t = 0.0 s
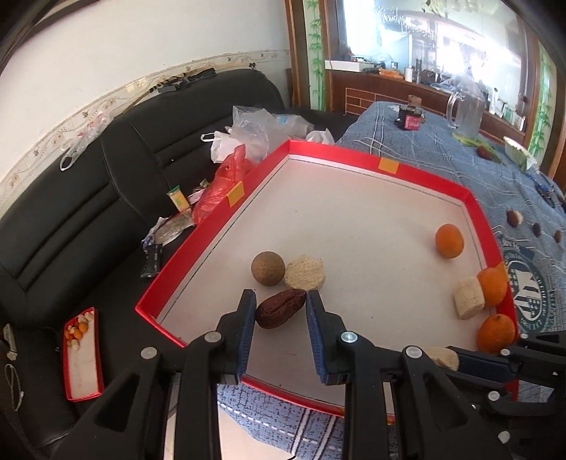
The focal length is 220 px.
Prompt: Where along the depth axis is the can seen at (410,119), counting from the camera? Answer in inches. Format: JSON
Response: {"value_in": 14.9}

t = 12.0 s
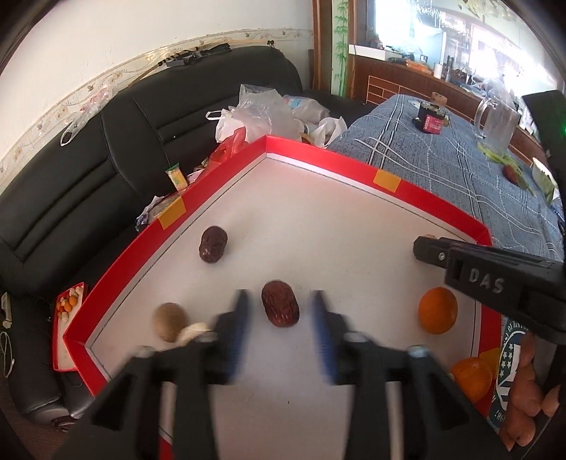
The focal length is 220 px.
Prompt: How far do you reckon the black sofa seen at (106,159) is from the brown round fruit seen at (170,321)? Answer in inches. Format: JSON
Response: {"value_in": 31.8}

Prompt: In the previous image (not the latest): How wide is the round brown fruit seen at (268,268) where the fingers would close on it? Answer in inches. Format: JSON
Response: {"value_in": 0.8}

